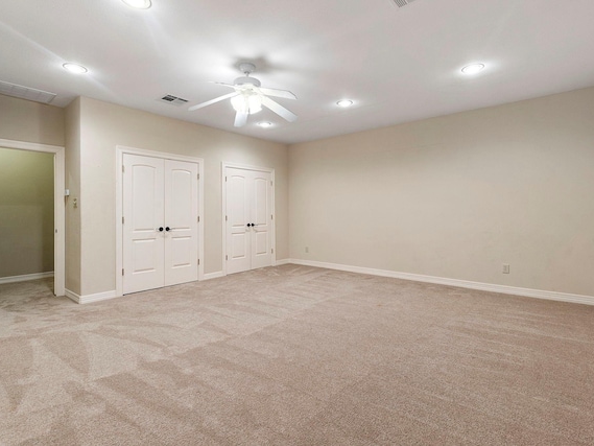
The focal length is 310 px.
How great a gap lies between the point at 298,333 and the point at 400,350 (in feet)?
3.11

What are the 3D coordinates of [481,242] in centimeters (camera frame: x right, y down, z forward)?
(281, 30, 480)

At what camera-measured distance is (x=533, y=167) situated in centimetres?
437

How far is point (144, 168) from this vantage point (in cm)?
478

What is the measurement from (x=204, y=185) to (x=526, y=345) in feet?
16.2

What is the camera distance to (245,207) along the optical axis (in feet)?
20.9

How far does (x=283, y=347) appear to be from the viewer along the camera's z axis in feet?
9.01

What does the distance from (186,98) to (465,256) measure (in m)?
4.76

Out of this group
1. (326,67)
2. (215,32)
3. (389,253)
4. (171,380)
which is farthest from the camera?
(389,253)

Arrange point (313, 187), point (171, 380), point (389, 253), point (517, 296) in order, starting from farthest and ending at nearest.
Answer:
1. point (313, 187)
2. point (389, 253)
3. point (517, 296)
4. point (171, 380)

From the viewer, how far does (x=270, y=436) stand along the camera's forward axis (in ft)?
5.39

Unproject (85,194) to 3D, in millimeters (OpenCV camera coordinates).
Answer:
(-2850, -379, 4193)

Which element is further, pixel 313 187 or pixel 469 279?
pixel 313 187

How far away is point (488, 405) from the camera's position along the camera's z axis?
1919 millimetres

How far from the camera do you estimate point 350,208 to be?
20.8ft

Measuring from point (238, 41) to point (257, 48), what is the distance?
8.0 inches

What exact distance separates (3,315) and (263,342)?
321 cm

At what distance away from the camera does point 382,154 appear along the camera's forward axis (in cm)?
585

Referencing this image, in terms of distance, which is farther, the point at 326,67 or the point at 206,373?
the point at 326,67

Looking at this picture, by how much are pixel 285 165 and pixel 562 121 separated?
4.91m

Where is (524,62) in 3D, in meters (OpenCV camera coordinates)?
(2.37, -1.67, 3.29)

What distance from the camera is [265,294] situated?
4.57m

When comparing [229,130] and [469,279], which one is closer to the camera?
[469,279]
